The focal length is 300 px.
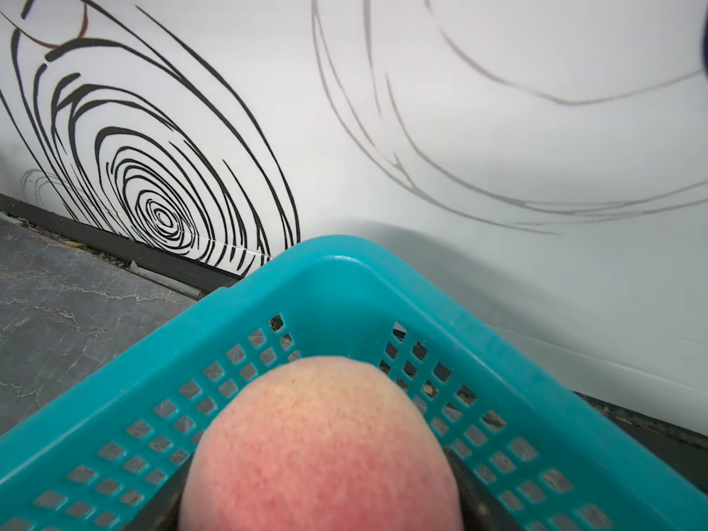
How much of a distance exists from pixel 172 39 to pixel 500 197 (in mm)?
201

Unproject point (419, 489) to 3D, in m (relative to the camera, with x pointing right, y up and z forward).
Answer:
(0.013, -0.044, 0.065)

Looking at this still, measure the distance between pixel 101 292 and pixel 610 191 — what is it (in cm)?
36.2

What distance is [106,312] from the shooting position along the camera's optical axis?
0.233 metres

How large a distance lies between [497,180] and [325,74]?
0.102m

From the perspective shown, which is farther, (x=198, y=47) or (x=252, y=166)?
(x=252, y=166)

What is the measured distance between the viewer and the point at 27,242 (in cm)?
28.1

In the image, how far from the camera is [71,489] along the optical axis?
0.096 m

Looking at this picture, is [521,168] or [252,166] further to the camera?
[252,166]

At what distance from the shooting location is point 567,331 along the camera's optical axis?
0.666ft

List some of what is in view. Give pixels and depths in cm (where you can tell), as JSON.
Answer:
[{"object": "turquoise basket", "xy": [320, 257], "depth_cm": 13.1}, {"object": "pink peach", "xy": [320, 451]}]

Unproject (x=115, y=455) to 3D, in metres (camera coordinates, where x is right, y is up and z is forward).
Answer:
(-0.094, -0.070, 0.107)

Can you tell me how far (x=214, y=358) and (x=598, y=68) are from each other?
0.594 ft

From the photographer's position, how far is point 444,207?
0.588ft

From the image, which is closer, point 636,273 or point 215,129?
point 636,273

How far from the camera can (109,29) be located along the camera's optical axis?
16.7 cm

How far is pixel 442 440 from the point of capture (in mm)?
134

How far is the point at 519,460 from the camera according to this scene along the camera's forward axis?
0.354 ft
